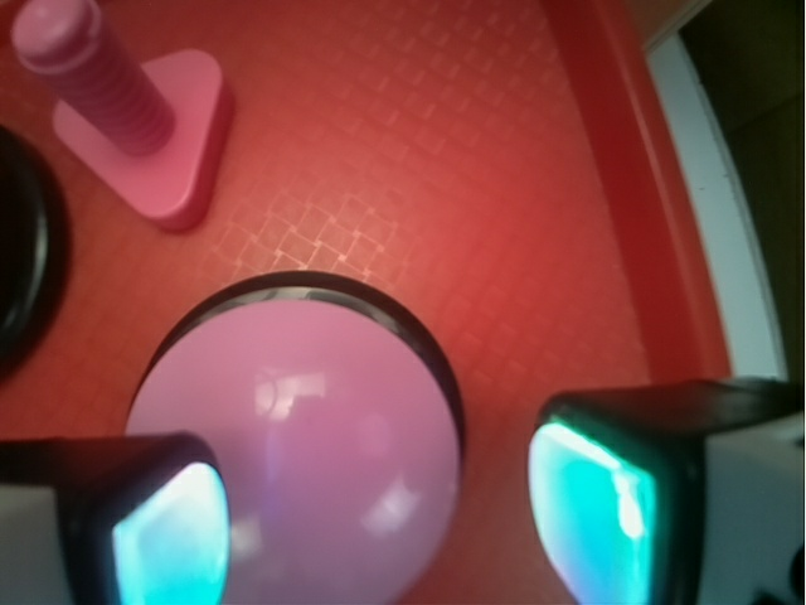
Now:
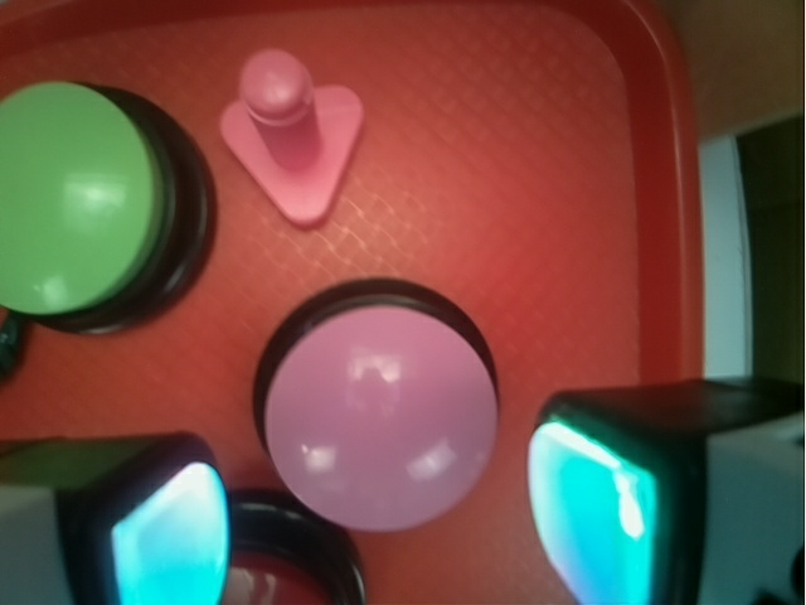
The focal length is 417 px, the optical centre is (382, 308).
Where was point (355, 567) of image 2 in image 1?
out of view
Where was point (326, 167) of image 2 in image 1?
[183, 146]
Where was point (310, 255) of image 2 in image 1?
[188, 262]
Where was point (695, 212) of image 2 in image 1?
[657, 129]
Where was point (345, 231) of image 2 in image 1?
[229, 225]
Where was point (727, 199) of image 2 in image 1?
[691, 123]
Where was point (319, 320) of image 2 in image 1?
[180, 336]
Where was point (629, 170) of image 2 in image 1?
[567, 101]
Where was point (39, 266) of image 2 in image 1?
out of view
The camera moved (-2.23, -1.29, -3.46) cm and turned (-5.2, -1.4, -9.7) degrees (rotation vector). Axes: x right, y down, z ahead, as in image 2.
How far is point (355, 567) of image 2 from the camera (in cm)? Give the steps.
Match in image 1: out of view, so can't triangulate
Estimated depth: about 15.1 cm
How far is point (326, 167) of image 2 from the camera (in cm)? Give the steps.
Match in image 1: (183, 146)
Lens distortion: small
Without the rotation = (183, 146) rotated by (5.2, 1.4, 9.7) degrees = (221, 71)
Shift in x = 221 - 326 = -105 px
Pixels from centre = 221 - 382 = -161 px
Depth = (focal length * move right - pixels from centre * move ahead) / shift = (417 * (-2.23) - (-161) * (-3.46)) / (-105) = (-929.91 - 557.06) / (-105) = -1486.97 / (-105) = 14.2 cm
